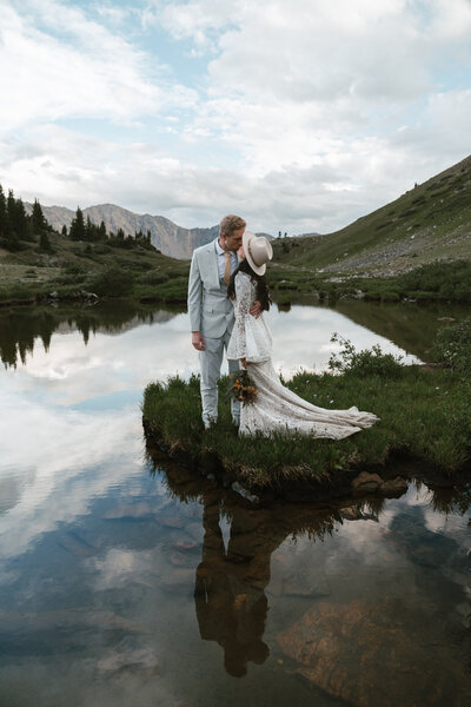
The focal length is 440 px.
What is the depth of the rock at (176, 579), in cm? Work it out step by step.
Edges: (161, 581), (194, 581)
Physical size ≈ 34.7 cm
Apparent size = 194 − 161 = 33 px
Depth = focal length × physical size / apparent size = 440 × 34.7 / 33 = 462.7 cm
